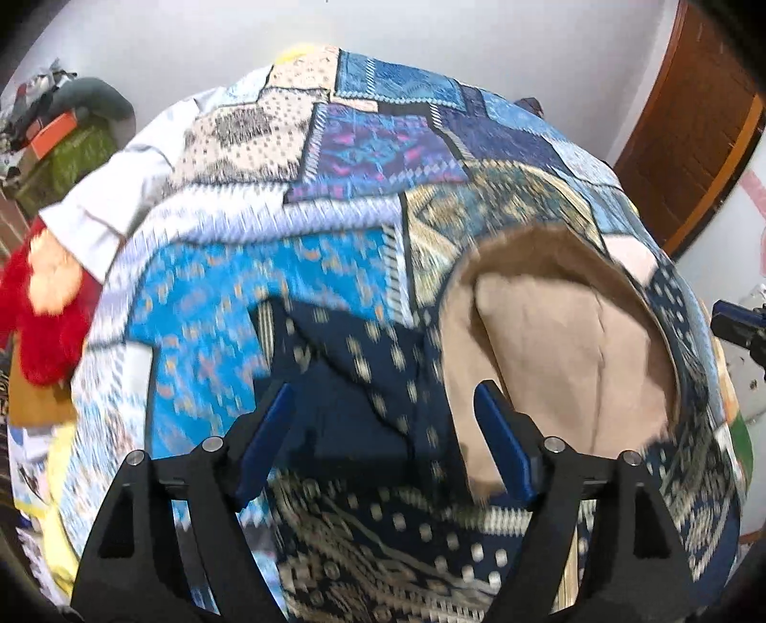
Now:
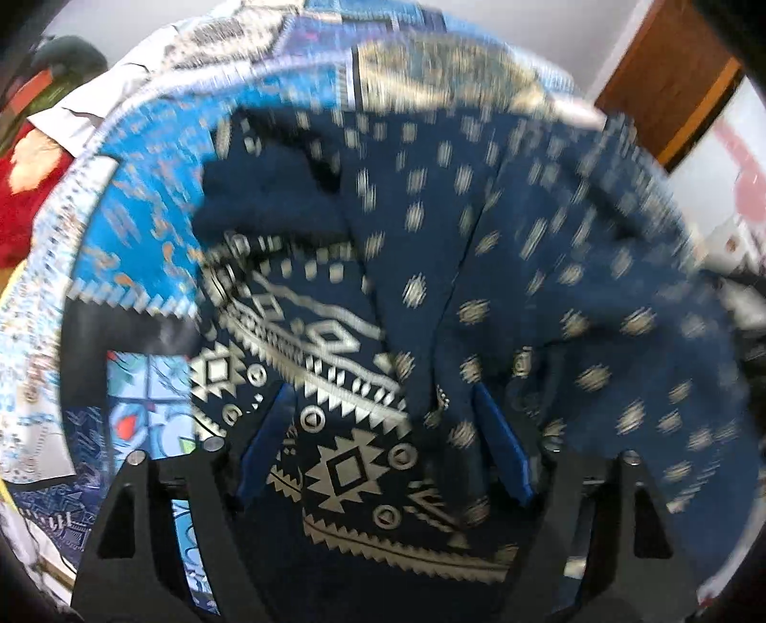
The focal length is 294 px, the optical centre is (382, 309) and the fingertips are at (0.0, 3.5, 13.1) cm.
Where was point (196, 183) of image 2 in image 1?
[245, 386]
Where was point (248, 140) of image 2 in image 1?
[297, 350]
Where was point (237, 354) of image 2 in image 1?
[316, 561]
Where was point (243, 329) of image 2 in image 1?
[317, 539]
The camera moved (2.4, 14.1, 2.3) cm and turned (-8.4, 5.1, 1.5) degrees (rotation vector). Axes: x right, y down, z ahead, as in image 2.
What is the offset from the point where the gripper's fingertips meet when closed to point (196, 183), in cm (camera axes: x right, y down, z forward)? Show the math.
Match in image 1: (245, 386)
Lens distortion: too large to triangulate
Depth by eye ~ 19.1 cm
Right of the camera ~ -15.4 cm
Down from the camera ~ -10.4 cm
Offset = (right, down, depth) - fingertips = (-15.4, -10.4, 19.1) - (0.0, 3.5, 13.1) = (-15.4, -13.9, 6.0) cm
Between the fingers? no
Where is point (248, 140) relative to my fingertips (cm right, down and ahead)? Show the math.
Match in image 1: (297, 350)
Lens distortion: too large to triangulate
Depth by eye ~ 19.6 cm
Right of the camera ~ -11.1 cm
Down from the camera ~ -14.0 cm
Offset = (right, down, depth) - fingertips = (-11.1, -14.0, 19.6) - (0.0, 3.5, 13.1) = (-11.1, -17.5, 6.5) cm
Between the fingers? no
